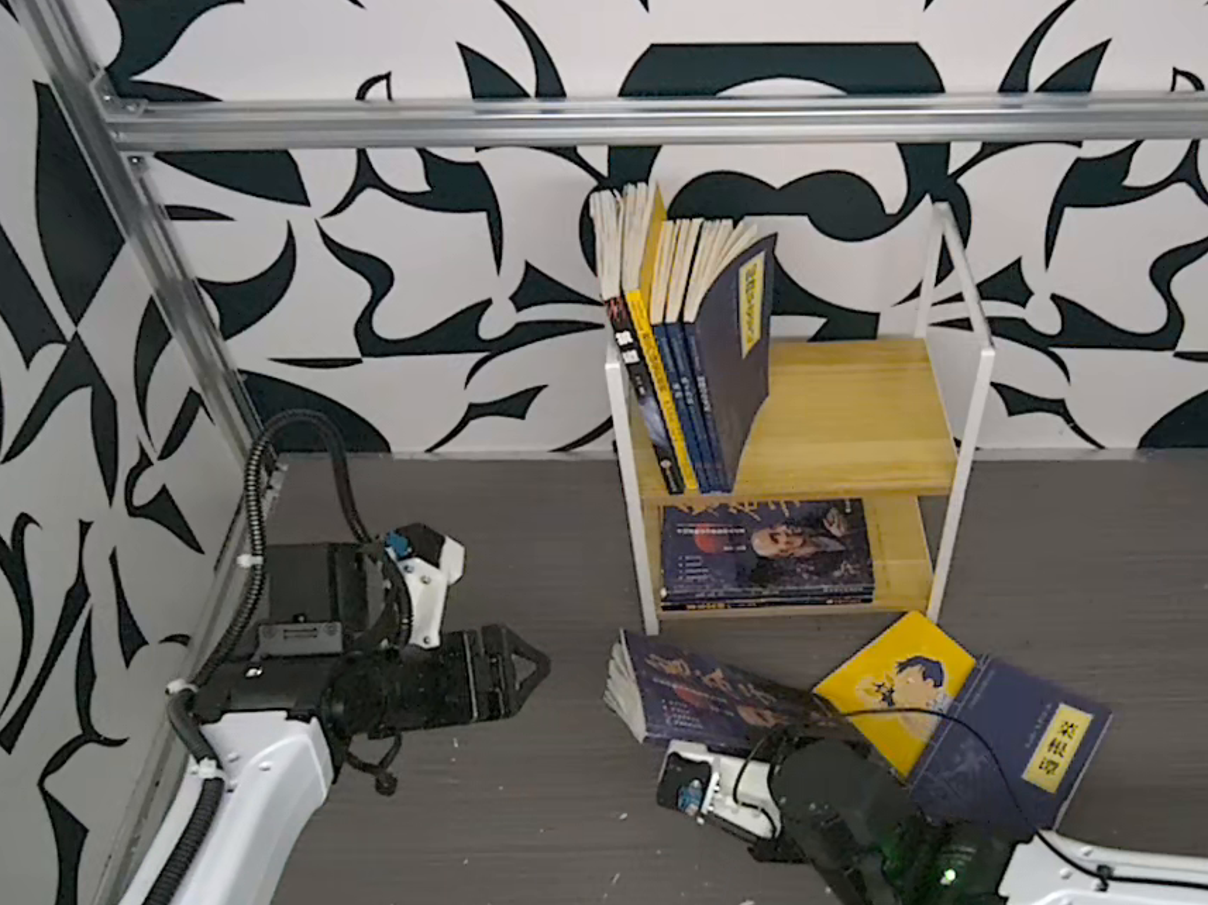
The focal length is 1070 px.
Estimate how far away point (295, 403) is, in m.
1.217
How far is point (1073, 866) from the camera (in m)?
0.574
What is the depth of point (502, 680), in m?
0.758
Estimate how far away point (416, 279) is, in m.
1.107
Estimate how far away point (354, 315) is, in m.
1.142
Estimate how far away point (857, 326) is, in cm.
116.3
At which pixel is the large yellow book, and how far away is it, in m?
(644, 295), 0.789 m
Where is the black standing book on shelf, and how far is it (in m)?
(615, 261), 0.792 m
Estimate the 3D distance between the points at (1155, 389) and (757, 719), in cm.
67.3
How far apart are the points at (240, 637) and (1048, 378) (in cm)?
90.5
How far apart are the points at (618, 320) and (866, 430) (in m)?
0.302
